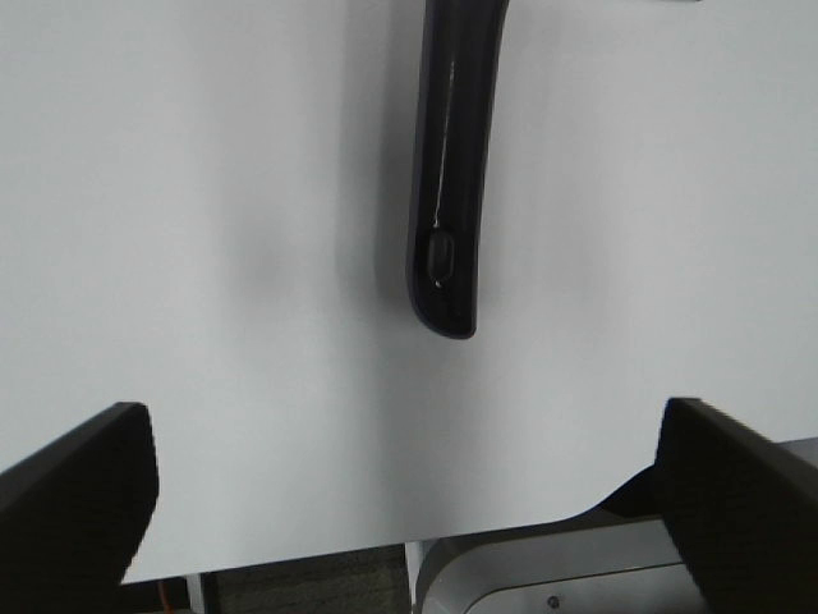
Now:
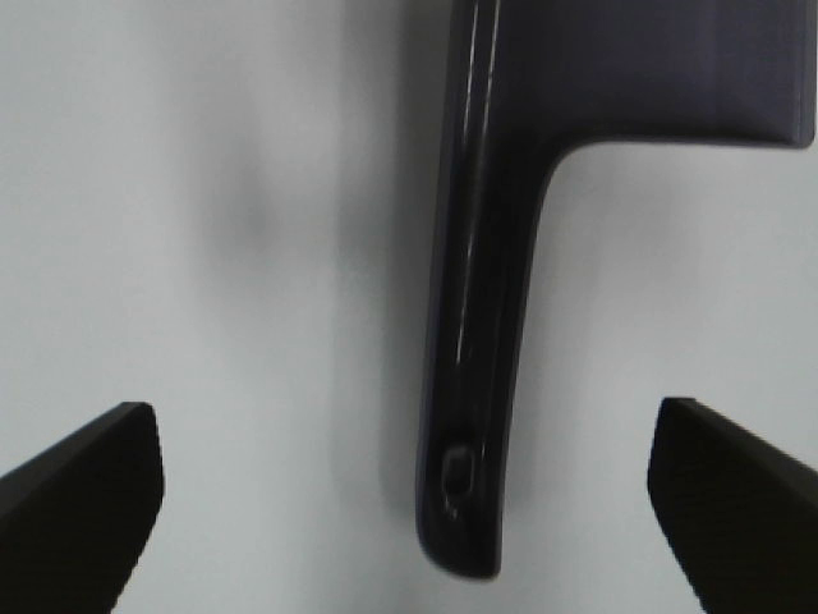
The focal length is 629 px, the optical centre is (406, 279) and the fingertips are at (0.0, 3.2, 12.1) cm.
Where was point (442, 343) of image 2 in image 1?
[428, 155]
